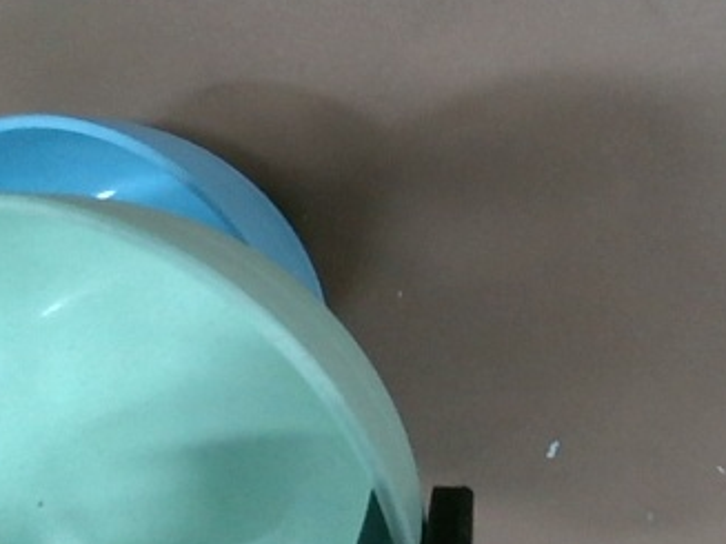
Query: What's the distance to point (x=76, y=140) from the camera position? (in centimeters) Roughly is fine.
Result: 23 cm
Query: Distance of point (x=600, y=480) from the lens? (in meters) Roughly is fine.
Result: 0.26 m
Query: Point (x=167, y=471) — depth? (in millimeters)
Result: 192 mm
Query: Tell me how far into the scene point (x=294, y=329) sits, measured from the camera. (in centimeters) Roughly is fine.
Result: 14 cm
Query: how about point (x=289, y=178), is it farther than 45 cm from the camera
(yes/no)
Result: No
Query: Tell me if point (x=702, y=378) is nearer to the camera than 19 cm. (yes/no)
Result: No
